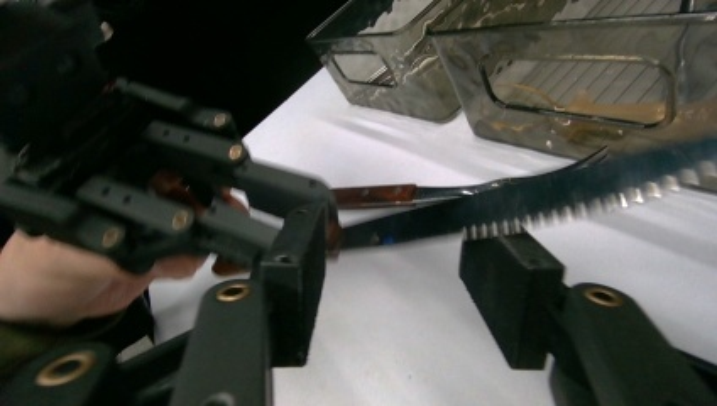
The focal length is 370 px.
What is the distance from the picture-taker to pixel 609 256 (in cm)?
14.7

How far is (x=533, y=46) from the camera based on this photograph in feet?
0.492

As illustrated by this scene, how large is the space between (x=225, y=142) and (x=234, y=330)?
0.347 feet

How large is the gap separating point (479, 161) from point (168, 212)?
0.565ft

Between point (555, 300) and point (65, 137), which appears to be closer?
point (555, 300)

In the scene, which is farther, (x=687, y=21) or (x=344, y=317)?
(x=344, y=317)

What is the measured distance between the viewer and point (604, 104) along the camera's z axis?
0.147 m

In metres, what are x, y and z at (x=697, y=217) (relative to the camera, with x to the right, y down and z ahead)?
(0.129, 0.006, 0.139)

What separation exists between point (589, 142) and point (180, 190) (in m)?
0.190

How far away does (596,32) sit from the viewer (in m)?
0.126

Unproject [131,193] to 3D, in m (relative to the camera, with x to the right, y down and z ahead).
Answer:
(-0.080, -0.003, 0.129)

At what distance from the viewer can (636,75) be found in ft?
0.418

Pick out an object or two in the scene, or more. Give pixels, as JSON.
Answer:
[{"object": "serrated blade", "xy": [541, 203]}]

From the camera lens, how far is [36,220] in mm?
128

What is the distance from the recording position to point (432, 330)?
0.553ft

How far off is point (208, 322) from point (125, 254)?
0.079 meters

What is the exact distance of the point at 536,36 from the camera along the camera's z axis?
0.145 m

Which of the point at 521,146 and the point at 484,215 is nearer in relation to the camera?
the point at 484,215
